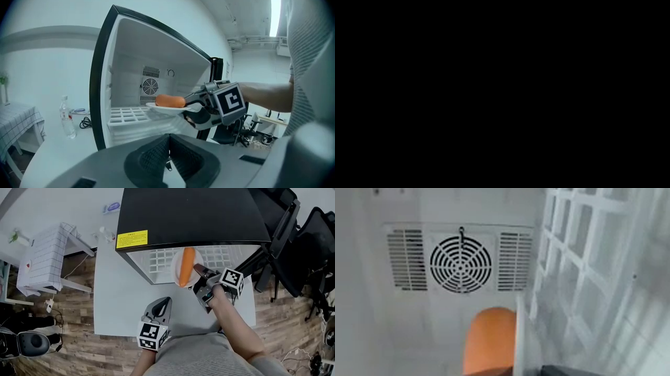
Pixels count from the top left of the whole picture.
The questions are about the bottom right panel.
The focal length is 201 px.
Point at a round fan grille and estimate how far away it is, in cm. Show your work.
Position in the image: (458, 262)
Edge pixels: (443, 239), (477, 289)
Size in the image = √((477 − 443)² + (289 − 239)²) = 60 px
Actual size ≈ 8.1 cm
Distance = focal length × actual size ÷ size in the image = 201 × 8.1 ÷ 60 = 27.1 cm
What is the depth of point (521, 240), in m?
0.262
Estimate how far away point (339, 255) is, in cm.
17.9
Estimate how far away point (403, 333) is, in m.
0.288
